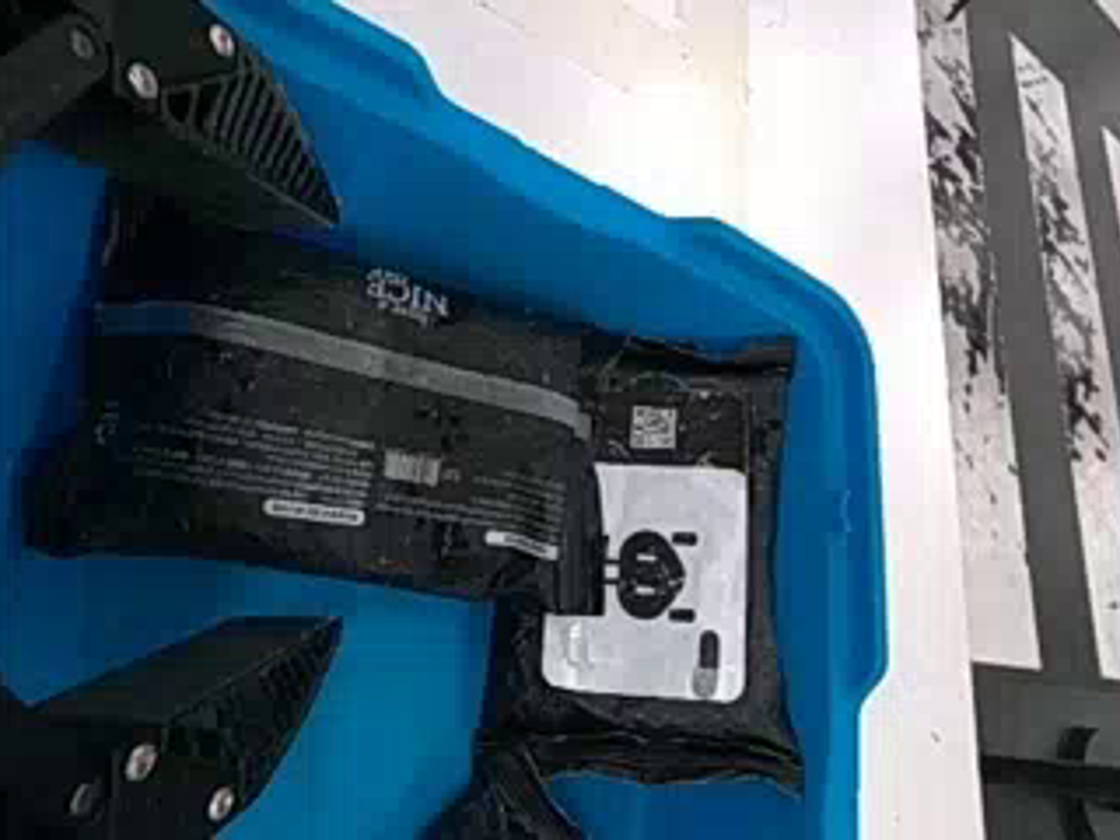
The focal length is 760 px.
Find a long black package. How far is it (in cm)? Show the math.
Position in the image: (334, 428)
Edges: (87, 377), (588, 434)
Apparent size = √((588 − 87)² + (434 − 377)²) = 504 px
Real size ≈ 12.9 cm
Depth = focal length × real size / apparent size = 760 × 12.9 / 504 = 19.5 cm
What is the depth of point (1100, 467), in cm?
233.3
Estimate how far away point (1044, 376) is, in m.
2.252
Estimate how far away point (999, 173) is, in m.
2.401
